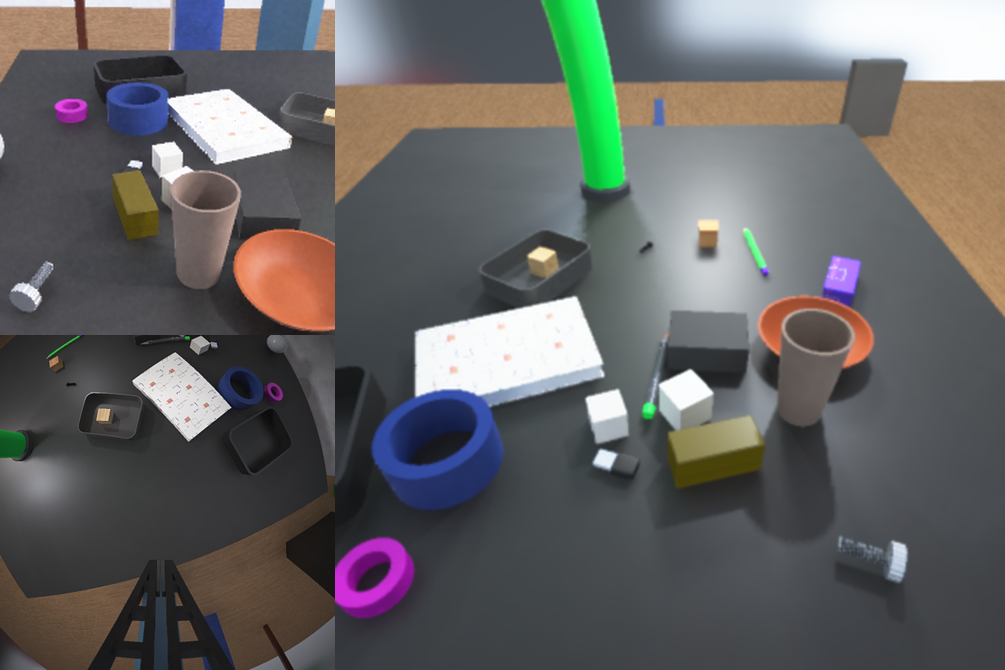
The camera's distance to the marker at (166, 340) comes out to 30.2 cm.
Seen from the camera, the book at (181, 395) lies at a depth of 32.8 cm.
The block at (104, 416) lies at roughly 32.1 cm from the camera.
